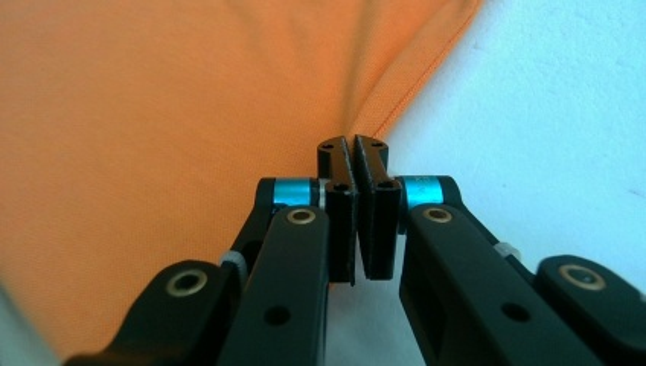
(1) Estimate the camera's range to the shirt located at 151,115. In m, please. Leave out the unit.
Solution: 0.163
(2) Which is the far one, the spot at 84,171 or the spot at 552,200?
Solution: spot at 84,171
(3) Which sits closer to the camera, the spot at 195,110 or the spot at 404,218, in this frame?
Solution: spot at 404,218
(4) Is the spot at 63,206 at a shallower depth than the spot at 523,276?
Solution: no
(5) Range to the spot at 253,153 in m? Leave out the unit.
Solution: 0.139
